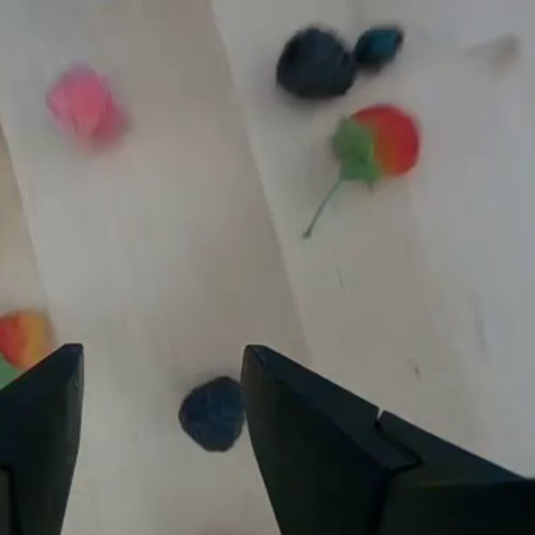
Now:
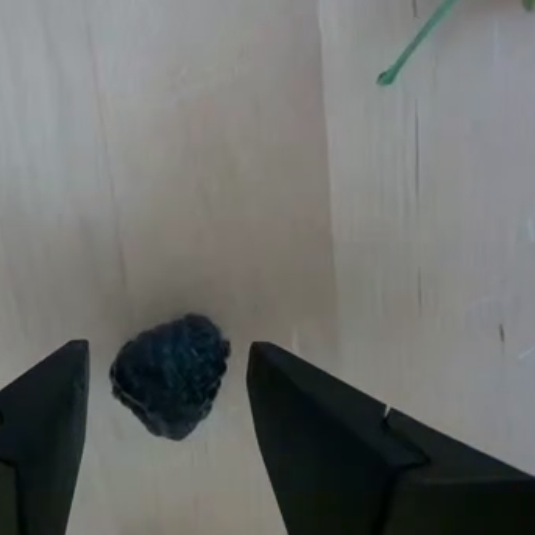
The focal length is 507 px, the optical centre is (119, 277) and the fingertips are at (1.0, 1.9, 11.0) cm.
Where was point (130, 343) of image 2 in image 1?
[188, 397]
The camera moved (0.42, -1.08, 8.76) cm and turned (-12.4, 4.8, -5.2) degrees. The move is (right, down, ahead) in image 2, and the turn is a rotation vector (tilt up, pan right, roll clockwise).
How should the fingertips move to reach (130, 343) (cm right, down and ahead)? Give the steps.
Same point in image 1: (188, 397)
Lens distortion: small
With the camera's turn undone = (188, 397) rotated by (12.4, -4.8, 5.2) degrees = (138, 288)
Shift in y = 288 - 343 = -55 px
Pixels from centre = 288 - 277 = 11 px
Depth = (focal length * move down - pixels from centre * move ahead) / shift = (507 * (-1.08) - 11 * 8.76) / (-55) = (-547.56 - 96.36) / (-55) = -643.92 / (-55) = 11.7 cm
Right of the camera = (x - centre x) * depth / focal length = (130 - 119) * 11.7 / 507 = 0.3 cm
Down from the camera = (y - centre y) * depth / focal length = (343 - 277) * 11.7 / 507 = 1.5 cm
From the fingertips = (right, down, depth) - fingertips = (0.3, 1.5, 11.7) - (1.0, 1.9, 11.0) = (-0.7, -0.4, 0.7) cm
Would the fingertips close on that exact spot? maybe
